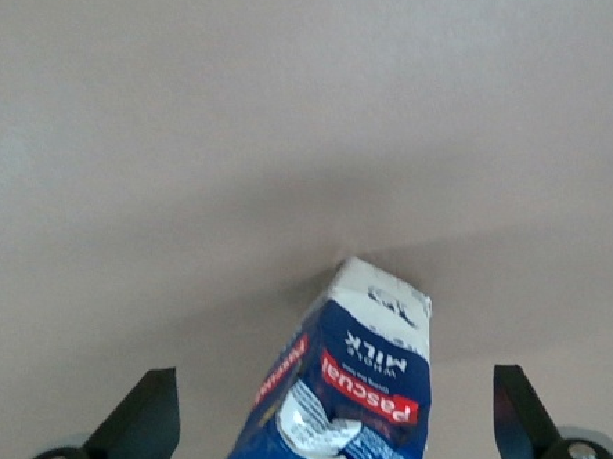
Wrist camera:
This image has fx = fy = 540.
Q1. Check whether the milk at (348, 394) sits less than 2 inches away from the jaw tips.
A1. nope

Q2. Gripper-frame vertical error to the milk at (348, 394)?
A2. down 1.9 inches

